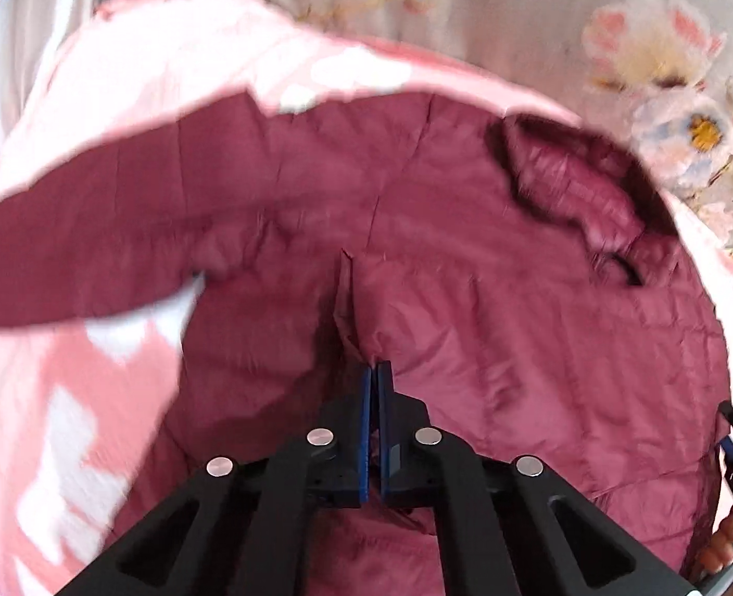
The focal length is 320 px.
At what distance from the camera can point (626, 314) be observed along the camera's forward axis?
19.5 centimetres

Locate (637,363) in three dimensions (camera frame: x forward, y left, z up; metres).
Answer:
(0.174, -0.201, -0.050)

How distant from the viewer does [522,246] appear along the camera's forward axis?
21.0cm

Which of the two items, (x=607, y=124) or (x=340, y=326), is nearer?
(x=340, y=326)

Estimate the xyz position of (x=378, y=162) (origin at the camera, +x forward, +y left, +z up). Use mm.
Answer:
(216, -8, 97)

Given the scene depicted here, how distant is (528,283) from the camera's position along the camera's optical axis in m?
0.193

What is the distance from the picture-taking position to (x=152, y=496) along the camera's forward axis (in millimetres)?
102

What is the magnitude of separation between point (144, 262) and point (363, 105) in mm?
209

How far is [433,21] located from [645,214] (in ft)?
1.114

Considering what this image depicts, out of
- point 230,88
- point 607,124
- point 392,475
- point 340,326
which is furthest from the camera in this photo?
point 607,124

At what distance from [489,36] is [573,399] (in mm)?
400

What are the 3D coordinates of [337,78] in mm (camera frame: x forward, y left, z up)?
(269, 31, 219)

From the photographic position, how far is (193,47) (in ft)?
0.686

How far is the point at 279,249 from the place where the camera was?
0.169 m

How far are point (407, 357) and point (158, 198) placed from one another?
177mm

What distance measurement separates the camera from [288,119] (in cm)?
21.2

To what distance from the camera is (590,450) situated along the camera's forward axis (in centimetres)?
13.7

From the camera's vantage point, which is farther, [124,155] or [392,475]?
[124,155]

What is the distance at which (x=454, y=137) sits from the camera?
238 millimetres

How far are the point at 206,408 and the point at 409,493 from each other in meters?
0.103

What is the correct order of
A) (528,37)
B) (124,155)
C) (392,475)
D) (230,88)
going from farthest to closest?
1. (528,37)
2. (230,88)
3. (124,155)
4. (392,475)

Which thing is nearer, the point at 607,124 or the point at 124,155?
the point at 124,155

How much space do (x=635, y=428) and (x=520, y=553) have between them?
18.1 centimetres
